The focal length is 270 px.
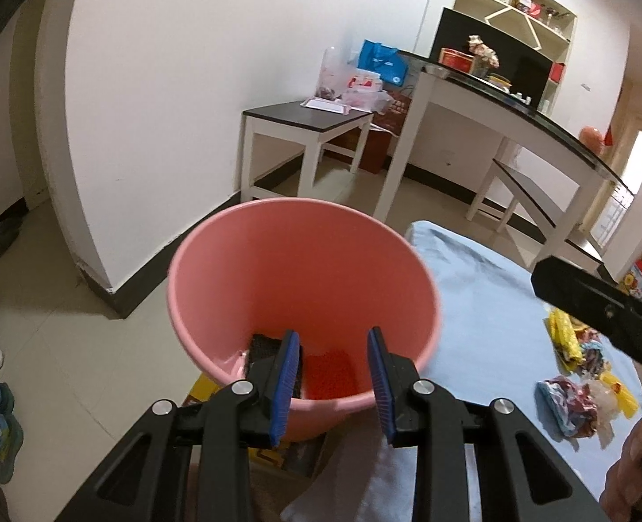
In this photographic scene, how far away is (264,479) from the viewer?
0.873 feet

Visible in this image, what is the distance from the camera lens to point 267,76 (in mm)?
858

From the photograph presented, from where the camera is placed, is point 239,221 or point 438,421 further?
point 239,221

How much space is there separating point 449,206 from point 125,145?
1.777m

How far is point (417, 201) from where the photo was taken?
159.9 cm

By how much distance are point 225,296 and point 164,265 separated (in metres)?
0.621

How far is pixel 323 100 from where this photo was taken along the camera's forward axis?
1305mm

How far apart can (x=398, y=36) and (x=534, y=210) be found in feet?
4.556

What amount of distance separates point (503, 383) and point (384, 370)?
202mm

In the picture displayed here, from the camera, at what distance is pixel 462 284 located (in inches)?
11.36

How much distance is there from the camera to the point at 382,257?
28.4 cm

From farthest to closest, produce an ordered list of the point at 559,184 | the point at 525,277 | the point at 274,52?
the point at 559,184
the point at 274,52
the point at 525,277

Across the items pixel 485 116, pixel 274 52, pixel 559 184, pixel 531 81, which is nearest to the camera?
pixel 485 116

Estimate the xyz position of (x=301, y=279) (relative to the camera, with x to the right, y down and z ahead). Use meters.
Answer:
(-0.024, 0.023, 0.339)

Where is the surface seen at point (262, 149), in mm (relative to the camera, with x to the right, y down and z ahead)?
(-256, -480, 1096)

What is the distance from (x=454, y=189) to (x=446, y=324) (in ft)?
6.095

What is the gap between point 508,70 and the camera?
963mm

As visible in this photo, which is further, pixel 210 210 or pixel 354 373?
pixel 210 210

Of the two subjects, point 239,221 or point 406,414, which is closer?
point 406,414

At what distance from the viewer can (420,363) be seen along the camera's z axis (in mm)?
162

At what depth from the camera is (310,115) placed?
94.2cm

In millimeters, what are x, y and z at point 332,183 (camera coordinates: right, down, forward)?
(63, -447, 1532)

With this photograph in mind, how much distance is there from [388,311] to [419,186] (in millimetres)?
1741
